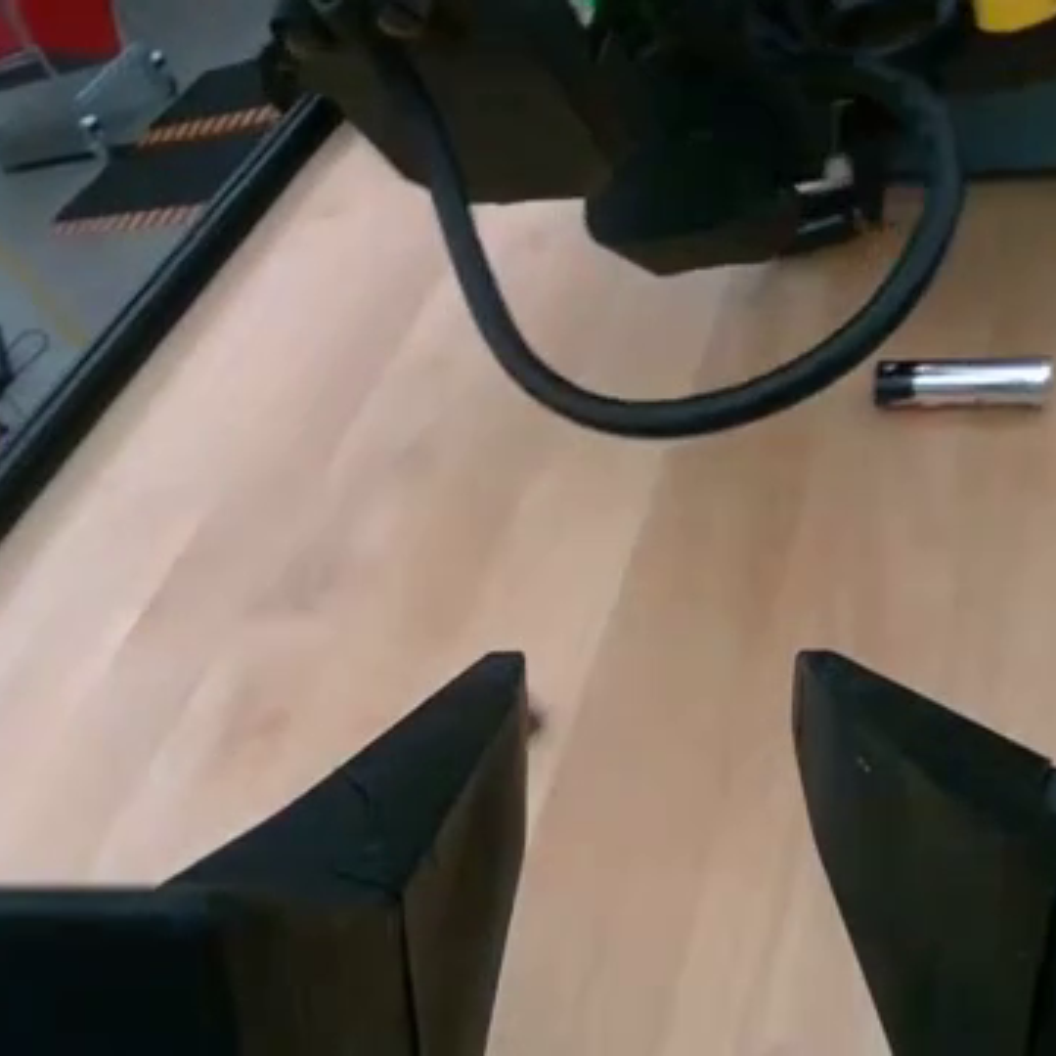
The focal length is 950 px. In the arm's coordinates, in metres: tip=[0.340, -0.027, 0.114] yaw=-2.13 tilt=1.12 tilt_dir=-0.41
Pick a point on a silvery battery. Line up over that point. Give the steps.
Silvery battery: pixel (966, 379)
Spot straight below the gripper: (807, 1014)
Error right in the image ≈ 0.074 m
Error up in the image ≈ 0.161 m
Image right, in the arm's axes = (cos(yaw), sin(yaw)) = (cos(-2.13), sin(-2.13)) = (-0.531, -0.848)
Image up, in the arm's axes = (-sin(yaw), cos(yaw)) = (0.848, -0.531)
Move = error right · image right + error up · image up = 0.074 · (-0.531, -0.848) + 0.161 · (0.848, -0.531) = (0.097, -0.148) m
Goal = tip + move = (0.340, -0.027) + (0.097, -0.148) = (0.437, -0.175) m
Distance to move = √(0.097² + (-0.148)²) = 0.177 m
Lined up to begin with (within 0.02 m)? 0.177 ≥ 0.02, so no
